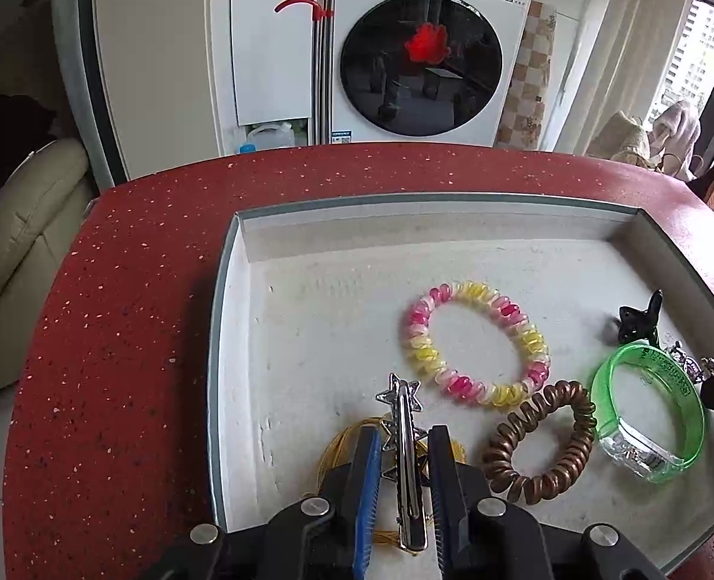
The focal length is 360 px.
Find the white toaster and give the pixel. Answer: not found
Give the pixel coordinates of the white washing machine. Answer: <425, 59>
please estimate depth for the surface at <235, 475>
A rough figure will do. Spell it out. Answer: eleven centimetres
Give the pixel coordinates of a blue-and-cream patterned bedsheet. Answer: no blue-and-cream patterned bedsheet in view
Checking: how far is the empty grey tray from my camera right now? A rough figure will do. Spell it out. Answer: not in the image
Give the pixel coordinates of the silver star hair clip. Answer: <402, 407>
